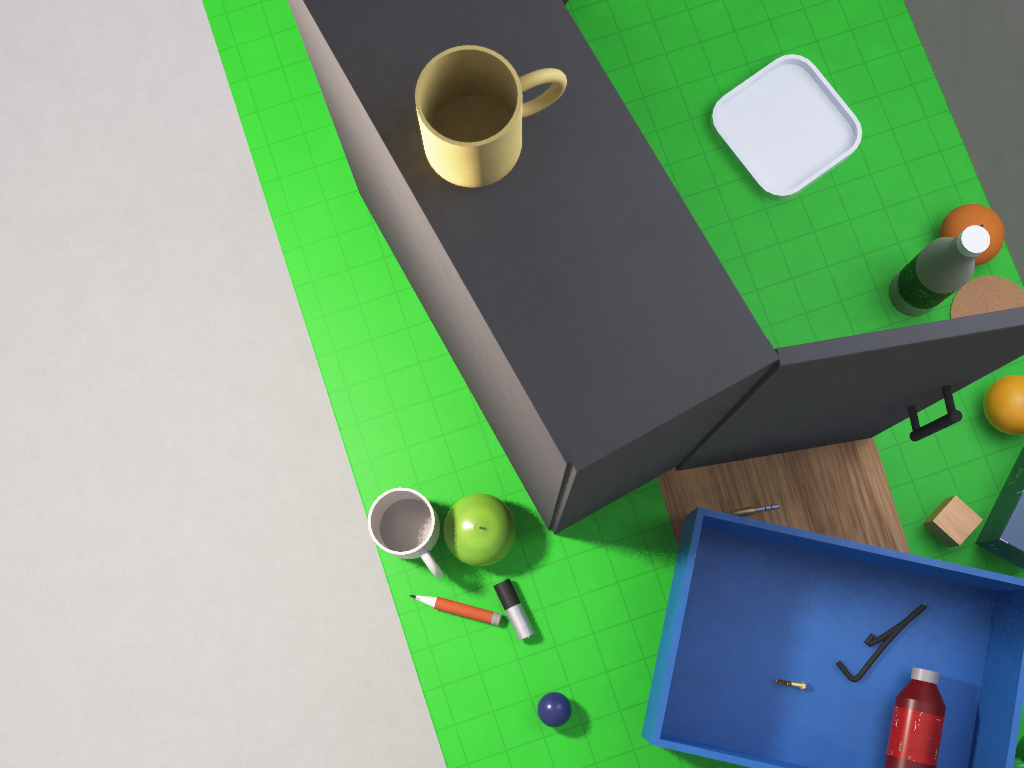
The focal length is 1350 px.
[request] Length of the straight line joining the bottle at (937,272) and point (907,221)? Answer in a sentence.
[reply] The vector from the bottle at (937,272) to point (907,221) has a length of 19cm.
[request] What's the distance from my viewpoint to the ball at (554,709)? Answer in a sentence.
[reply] In camera coordinates, the ball at (554,709) has a depth of 152cm.
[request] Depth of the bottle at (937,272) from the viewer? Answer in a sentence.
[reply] Judging by eye, the bottle at (937,272) is 149cm from the camera.
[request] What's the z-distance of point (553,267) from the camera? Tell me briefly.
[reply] Measured from the camera, point (553,267) is 98cm away.
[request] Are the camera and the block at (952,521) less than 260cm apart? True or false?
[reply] true
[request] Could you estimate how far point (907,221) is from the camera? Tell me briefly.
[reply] Looking through the camera, point (907,221) is about 166cm away.
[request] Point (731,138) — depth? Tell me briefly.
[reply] In this image, the depth of point (731,138) is roughly 168cm.
